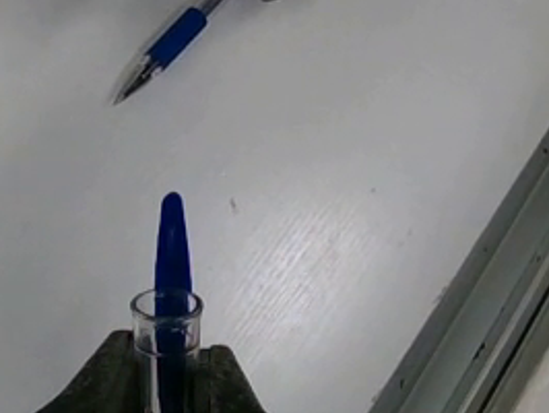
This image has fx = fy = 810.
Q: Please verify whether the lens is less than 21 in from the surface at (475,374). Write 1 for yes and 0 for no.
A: 1
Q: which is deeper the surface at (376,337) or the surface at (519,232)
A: surface at (519,232)
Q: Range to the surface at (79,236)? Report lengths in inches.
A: 12.0
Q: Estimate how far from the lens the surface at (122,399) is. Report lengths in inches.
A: 4.2
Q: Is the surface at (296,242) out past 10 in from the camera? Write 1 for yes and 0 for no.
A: 1
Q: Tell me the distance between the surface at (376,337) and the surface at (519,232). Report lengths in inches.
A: 4.2
